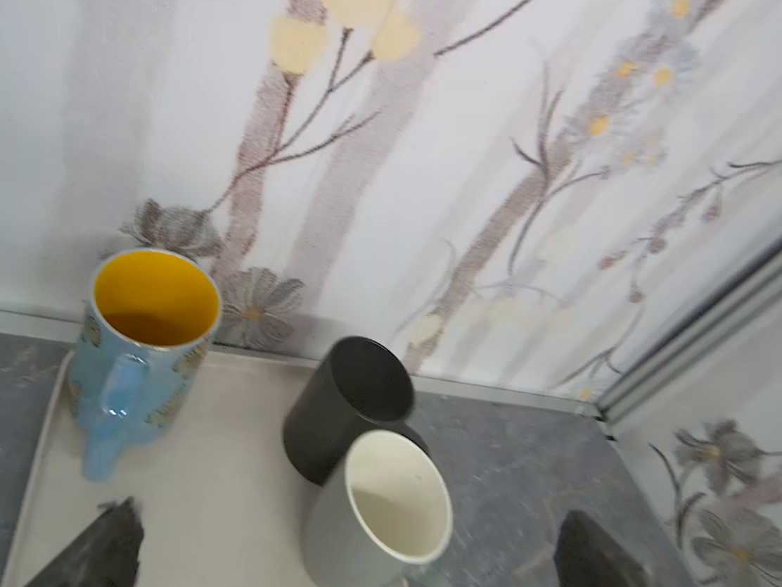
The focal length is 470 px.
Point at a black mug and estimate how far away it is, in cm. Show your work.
Position in the image: (325, 419)
Edge pixels: (283, 425), (413, 388)
Apparent size = √((413 - 283)² + (425 - 388)²) = 135 px
True size ≈ 11.4 cm
Distance from the camera = focal length · true size / apparent size = 470 · 11.4 / 135 = 39.7 cm
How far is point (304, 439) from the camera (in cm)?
38.4
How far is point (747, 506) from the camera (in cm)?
58.6
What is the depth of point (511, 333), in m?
0.598
